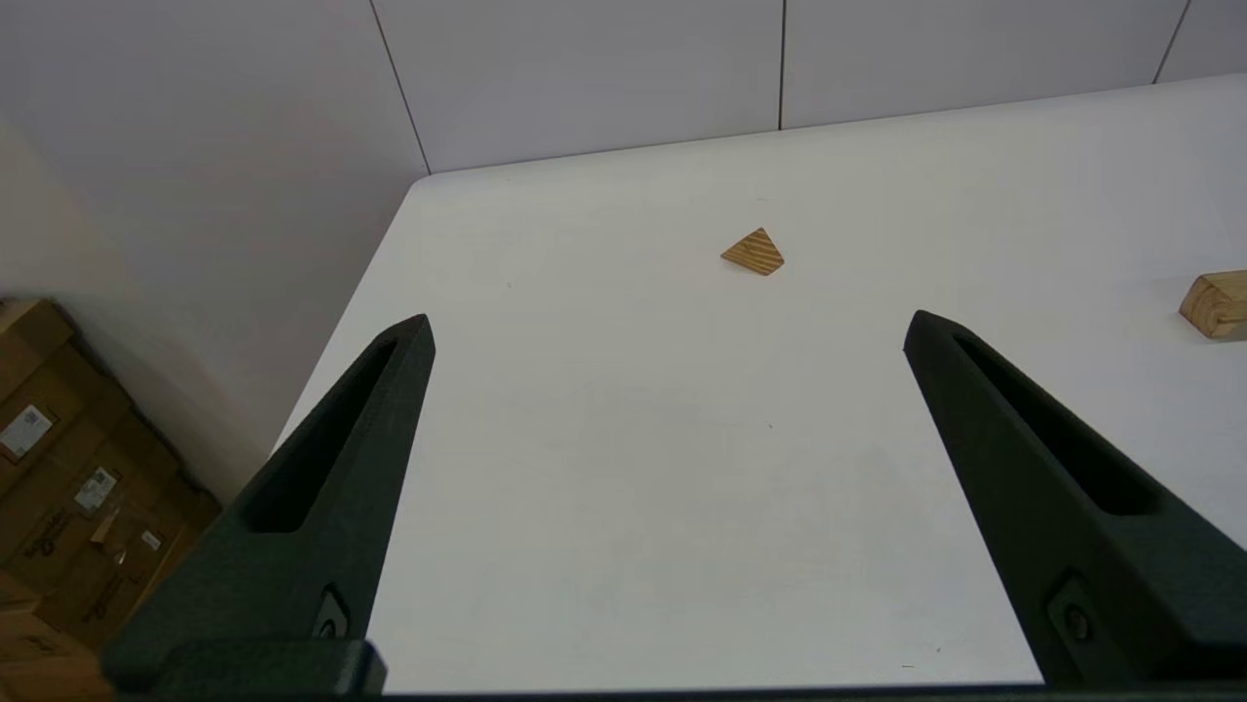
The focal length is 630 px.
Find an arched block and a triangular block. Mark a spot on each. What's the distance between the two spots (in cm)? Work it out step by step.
Arched block: at (1217, 304), depth ≈ 37.6 cm
Triangular block: at (754, 252), depth ≈ 51.6 cm
Difference across the image ≈ 25.9 cm
Depth difference = 51.6 − 37.6 = 14.0 cm
Distance = √(difference across the image² + depth difference²) = √(25.9² + 14.0²) = 29.4 cm
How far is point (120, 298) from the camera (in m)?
0.90
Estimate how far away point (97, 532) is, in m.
0.96
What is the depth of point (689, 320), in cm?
46.1
